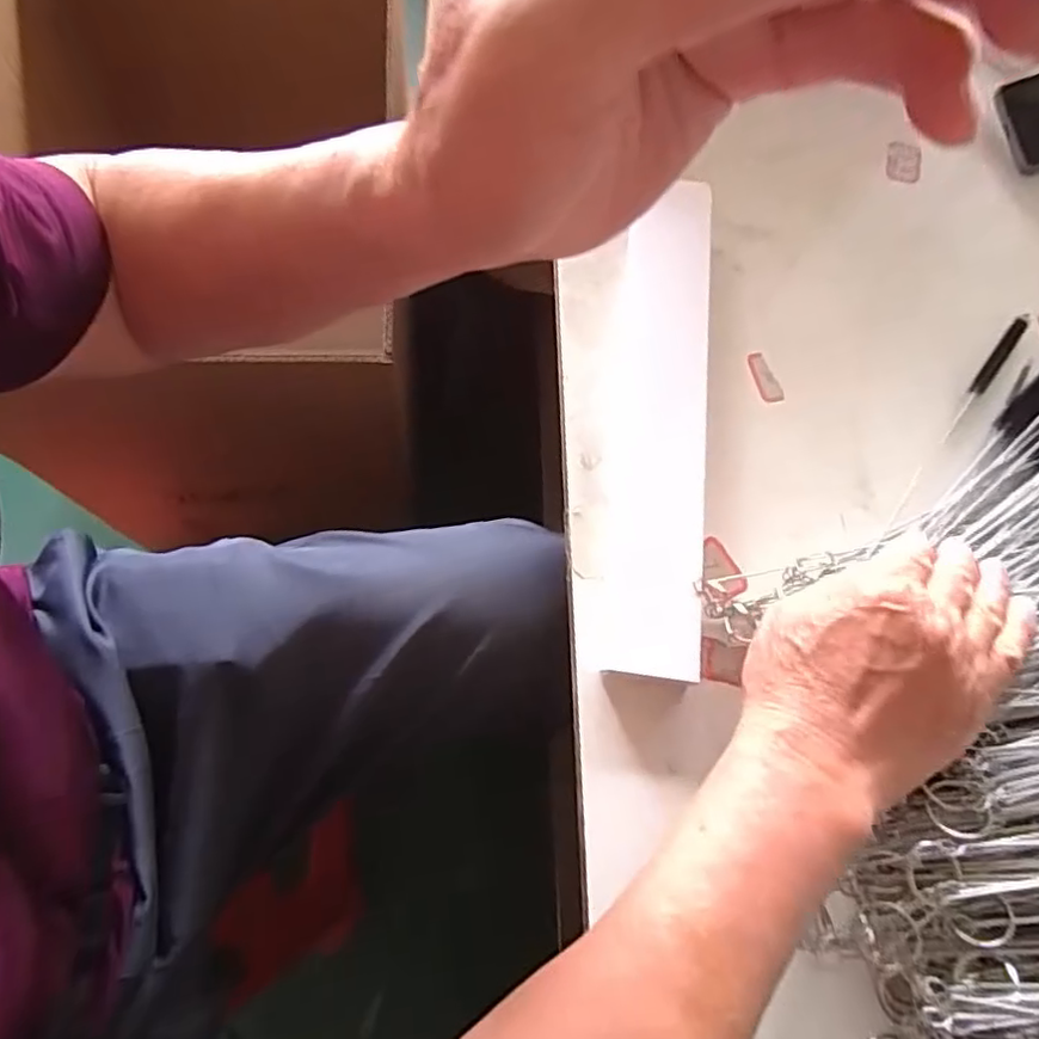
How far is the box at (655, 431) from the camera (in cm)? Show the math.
Opposite edges: (674, 187), (658, 680)
True span: about 30.9 cm
Apparent span = sqrt((674 - 658)^2 + (680 - 187)^2) = 493 px
Focal length: about 700 px
Depth = focal length * true span / apparent span = 700 * 30.9 / 493 = 43.9 cm
